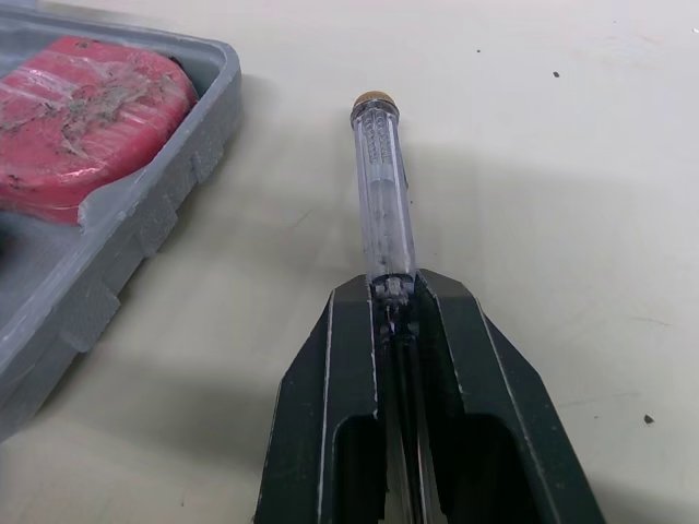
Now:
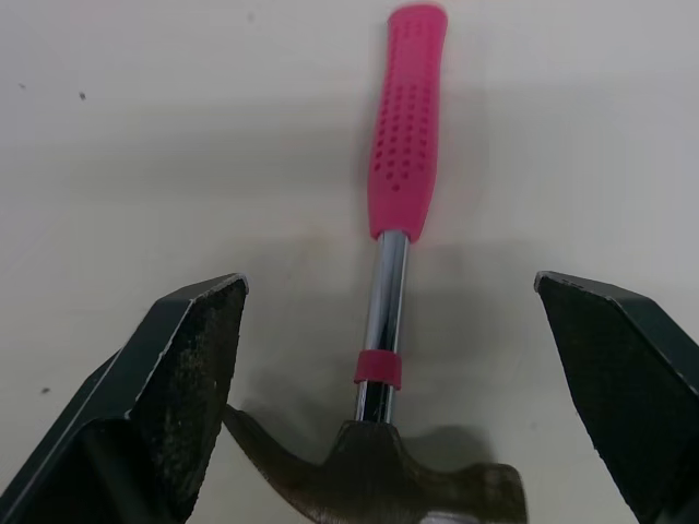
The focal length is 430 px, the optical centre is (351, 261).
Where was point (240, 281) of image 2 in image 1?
on the gripper
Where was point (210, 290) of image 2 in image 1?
on the gripper
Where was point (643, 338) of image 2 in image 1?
on the gripper
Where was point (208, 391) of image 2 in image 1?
on the gripper
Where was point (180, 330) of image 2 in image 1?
on the gripper
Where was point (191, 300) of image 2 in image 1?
on the gripper
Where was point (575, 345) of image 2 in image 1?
on the gripper
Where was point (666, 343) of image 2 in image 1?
on the gripper
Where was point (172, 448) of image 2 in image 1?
on the gripper
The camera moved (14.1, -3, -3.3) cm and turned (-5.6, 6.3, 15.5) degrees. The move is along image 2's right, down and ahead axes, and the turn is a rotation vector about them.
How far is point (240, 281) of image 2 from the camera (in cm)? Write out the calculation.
Match in image 1: it moves with the camera, so can't triangulate
Depth ≈ 9.7 cm
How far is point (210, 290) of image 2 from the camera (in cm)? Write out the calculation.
Match in image 1: it moves with the camera, so can't triangulate
Depth ≈ 8.1 cm
